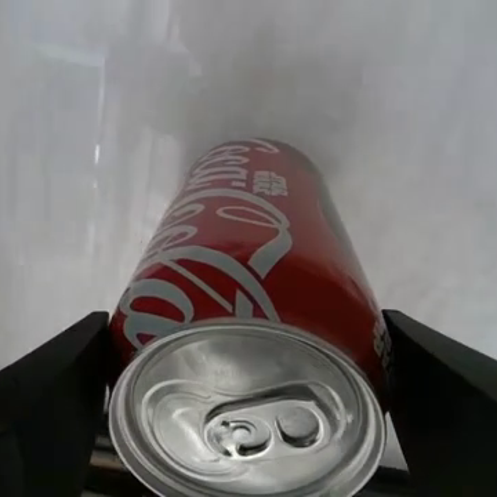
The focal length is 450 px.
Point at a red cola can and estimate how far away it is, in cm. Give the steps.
Position in the image: (246, 412)
Opposite edges: (112, 317), (380, 317)
Apparent size = 380 - 112 = 268 px
True size: about 5.4 cm
Distance from the camera = focal length * true size / apparent size = 450 * 5.4 / 268 = 9.1 cm
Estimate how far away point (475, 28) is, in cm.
15.8
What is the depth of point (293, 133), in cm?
18.0
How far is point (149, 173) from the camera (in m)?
0.192
